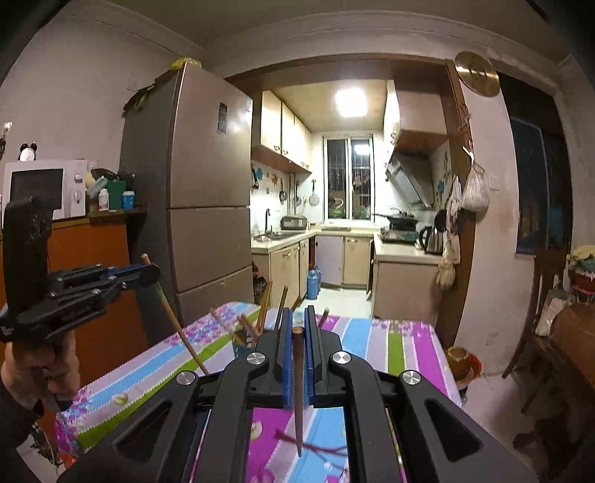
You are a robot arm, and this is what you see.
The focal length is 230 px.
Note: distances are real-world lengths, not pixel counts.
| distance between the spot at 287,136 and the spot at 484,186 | 6.8 feet. |
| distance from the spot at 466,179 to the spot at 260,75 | 5.0 feet. |
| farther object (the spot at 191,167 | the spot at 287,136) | The spot at 287,136. |
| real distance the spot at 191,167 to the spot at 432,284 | 5.3 feet. |
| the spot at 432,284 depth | 4.6 feet. |
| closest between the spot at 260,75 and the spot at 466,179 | The spot at 466,179. |
